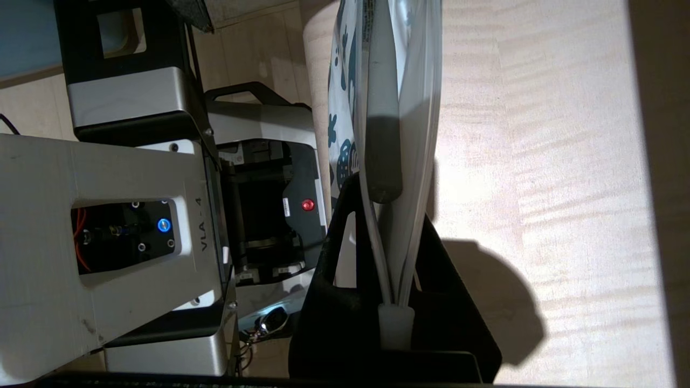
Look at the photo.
Operator: Which is the more distant of point (73, 91) and point (10, 238)?
Robot: point (73, 91)
Operator: Depth ordering question: point (99, 115) in front of point (559, 228) relative to the camera?
Robot: No
Operator: Point (25, 350) — depth? (in cm)
Robot: 18.2
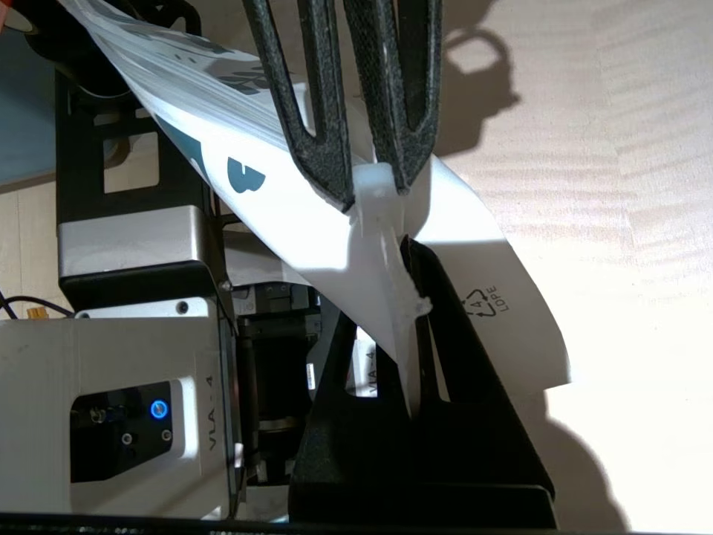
Operator: Which is the more distant of point (111, 362) and point (235, 432)?
Robot: point (235, 432)
Operator: Depth ordering question: point (12, 254) in front of point (553, 293) relative to the camera?
Robot: No
Operator: Point (33, 284) — depth? (in cm)
Robot: 116.6
